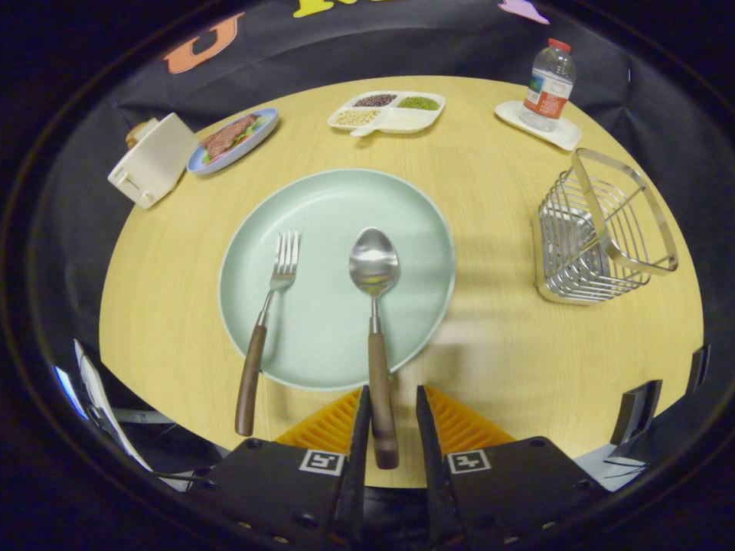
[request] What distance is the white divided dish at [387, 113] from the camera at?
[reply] 0.278 m.
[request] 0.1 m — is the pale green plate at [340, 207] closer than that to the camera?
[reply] Nope.
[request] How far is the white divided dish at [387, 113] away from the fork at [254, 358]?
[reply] 0.368 m.
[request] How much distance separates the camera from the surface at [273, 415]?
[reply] 0.163 m.
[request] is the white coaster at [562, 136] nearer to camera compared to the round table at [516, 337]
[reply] Nope.
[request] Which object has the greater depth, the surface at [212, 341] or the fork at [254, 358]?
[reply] The surface at [212, 341].
